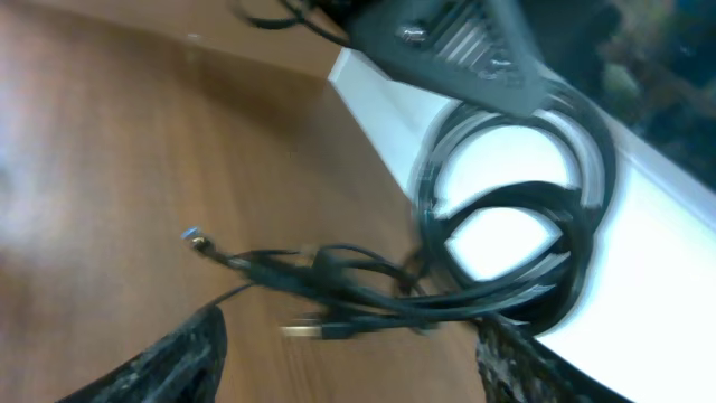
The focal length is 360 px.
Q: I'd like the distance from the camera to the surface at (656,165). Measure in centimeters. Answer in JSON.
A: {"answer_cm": 51.0}
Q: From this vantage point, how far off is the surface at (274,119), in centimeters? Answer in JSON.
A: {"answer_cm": 84.5}
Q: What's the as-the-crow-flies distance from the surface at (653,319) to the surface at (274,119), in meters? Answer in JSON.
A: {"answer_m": 0.779}
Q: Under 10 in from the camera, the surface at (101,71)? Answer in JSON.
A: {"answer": false}
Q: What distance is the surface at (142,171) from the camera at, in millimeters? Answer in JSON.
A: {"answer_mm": 560}
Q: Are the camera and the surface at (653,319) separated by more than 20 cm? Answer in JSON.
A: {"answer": true}
